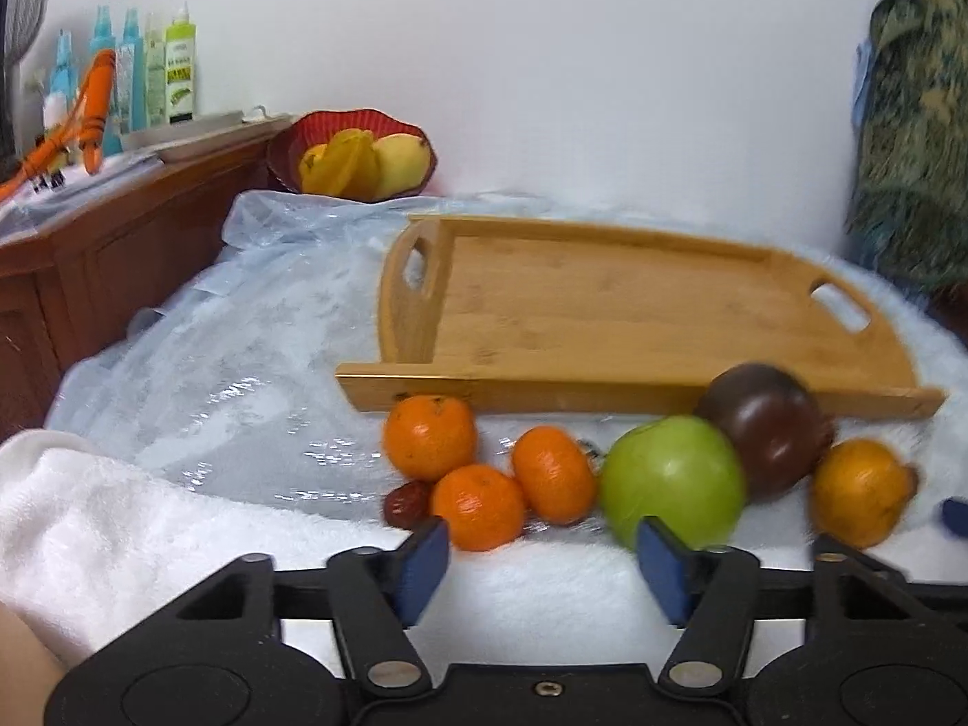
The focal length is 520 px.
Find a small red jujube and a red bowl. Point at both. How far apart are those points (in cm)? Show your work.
Small red jujube: pixel (406, 504), depth ≈ 19.1 cm
Red bowl: pixel (286, 149), depth ≈ 52.7 cm
Offset in the image plane ≈ 44.6 cm
Depth offset = 52.7 − 19.1 = 33.6 cm
Straight-line distance = √(offset in the image plane² + depth offset²) = √(44.6² + 33.6²) = 55.8 cm
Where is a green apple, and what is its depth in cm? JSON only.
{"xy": [673, 481], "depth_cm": 17.8}
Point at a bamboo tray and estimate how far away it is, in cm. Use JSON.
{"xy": [606, 387], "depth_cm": 24.5}
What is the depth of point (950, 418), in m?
0.308
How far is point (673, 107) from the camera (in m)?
0.681
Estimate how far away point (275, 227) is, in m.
0.436
